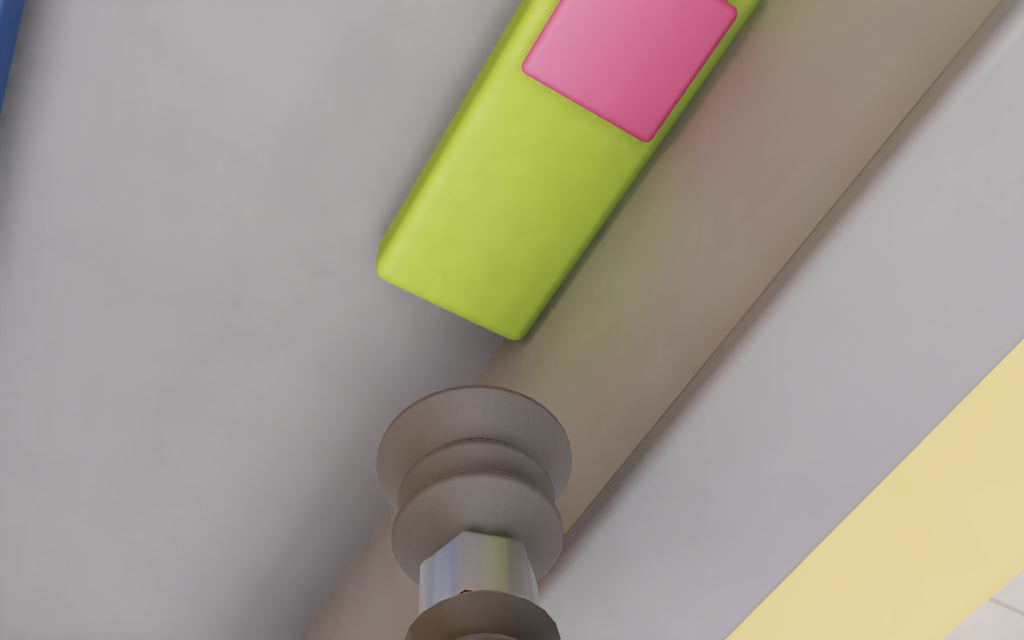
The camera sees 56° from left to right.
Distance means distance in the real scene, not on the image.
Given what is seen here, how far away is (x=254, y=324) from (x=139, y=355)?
27 millimetres

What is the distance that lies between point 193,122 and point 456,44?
53 millimetres

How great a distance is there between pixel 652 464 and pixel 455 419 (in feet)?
0.096

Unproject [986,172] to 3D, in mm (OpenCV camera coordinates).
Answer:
(53, -17, 108)

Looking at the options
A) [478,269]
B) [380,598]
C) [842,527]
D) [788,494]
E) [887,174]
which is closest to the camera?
[887,174]

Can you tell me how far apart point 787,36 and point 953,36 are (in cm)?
4.2

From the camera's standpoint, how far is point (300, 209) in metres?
0.196

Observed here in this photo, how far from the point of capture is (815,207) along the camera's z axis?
12.7 cm

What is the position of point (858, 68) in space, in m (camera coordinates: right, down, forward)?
(0.047, -0.034, 0.132)

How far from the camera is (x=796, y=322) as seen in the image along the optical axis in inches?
4.62

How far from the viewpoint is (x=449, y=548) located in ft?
0.341

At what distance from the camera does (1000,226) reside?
0.112m

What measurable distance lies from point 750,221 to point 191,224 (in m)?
0.115

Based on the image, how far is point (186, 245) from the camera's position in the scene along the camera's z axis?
0.199m

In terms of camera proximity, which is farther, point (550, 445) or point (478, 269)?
point (478, 269)

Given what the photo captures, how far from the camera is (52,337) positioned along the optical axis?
20.8 cm

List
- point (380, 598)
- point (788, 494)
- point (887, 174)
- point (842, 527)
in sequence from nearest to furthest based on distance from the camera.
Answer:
point (887, 174), point (788, 494), point (380, 598), point (842, 527)

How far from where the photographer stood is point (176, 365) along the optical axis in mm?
214

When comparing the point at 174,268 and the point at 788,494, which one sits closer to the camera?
the point at 788,494

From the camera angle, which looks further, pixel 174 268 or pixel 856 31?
pixel 174 268

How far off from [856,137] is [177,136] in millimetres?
126

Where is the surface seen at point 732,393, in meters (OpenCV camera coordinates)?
(0.028, 0.009, 0.122)

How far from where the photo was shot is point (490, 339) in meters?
0.216
